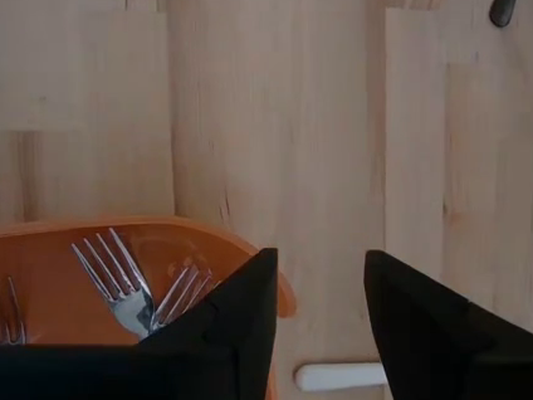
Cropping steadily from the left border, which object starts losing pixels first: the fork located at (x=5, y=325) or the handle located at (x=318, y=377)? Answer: the fork
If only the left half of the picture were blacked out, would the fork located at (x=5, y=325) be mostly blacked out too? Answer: yes
